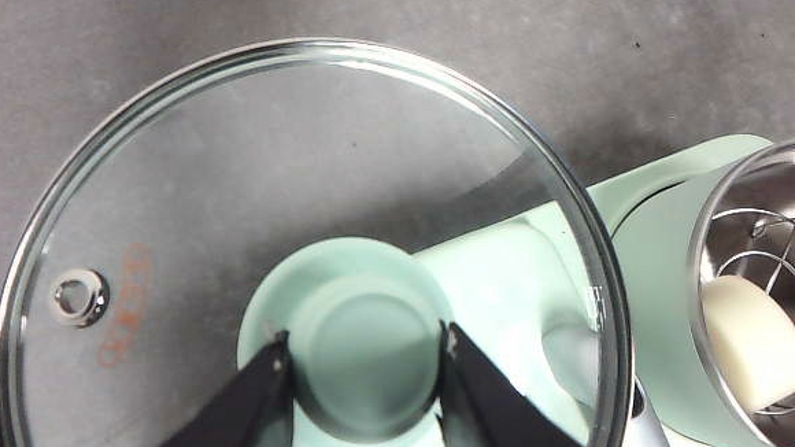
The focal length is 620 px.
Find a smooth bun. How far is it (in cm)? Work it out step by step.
Position in the image: (750, 340)
Endpoints: (741, 278), (765, 407)
Apparent span = √((765 − 741)² + (407 − 278)²) = 131 px
True span ≈ 6.0 cm
Distance = focal length × true span / apparent span = 620 × 6.0 / 131 = 28.4 cm
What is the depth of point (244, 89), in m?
0.410
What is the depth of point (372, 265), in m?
0.118
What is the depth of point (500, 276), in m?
0.319
